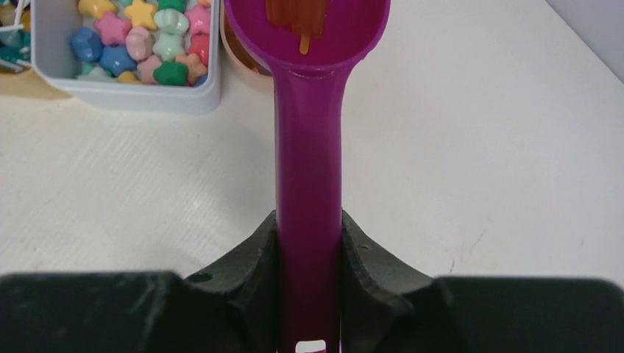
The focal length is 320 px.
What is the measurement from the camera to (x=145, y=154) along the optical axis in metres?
0.249

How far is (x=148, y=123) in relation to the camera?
0.819ft

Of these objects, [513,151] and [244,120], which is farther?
[513,151]

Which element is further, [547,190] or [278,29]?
[547,190]

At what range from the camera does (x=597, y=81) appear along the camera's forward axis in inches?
13.61

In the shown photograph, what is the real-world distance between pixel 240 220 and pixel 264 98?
0.345 feet

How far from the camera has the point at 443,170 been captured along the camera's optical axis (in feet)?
1.009

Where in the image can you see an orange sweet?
(298, 18)

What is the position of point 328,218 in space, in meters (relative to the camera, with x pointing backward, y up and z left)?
(-0.109, -0.013, -0.005)

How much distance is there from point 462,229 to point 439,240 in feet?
0.088

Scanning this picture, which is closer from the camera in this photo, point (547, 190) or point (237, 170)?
point (237, 170)

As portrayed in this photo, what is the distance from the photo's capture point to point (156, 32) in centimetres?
24.2

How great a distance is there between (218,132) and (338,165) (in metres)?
0.177

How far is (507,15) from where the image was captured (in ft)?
1.056

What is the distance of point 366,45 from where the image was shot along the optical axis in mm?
107

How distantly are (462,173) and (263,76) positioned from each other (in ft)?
0.693

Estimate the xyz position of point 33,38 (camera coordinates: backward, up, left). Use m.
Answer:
(-0.180, 0.080, 0.159)

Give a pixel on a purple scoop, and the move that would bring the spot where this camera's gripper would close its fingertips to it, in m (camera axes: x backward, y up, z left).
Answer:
(309, 147), offset (0.042, 0.029, 0.000)

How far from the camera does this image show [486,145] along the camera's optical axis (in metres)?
0.318
